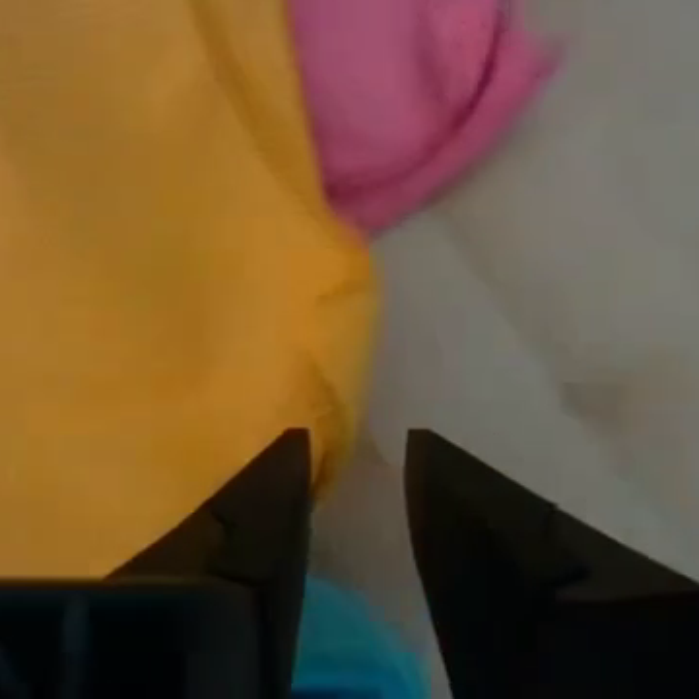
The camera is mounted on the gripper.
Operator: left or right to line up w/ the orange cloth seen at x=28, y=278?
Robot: Left.
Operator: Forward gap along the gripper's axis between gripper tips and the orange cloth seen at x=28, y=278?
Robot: 5.7 cm.
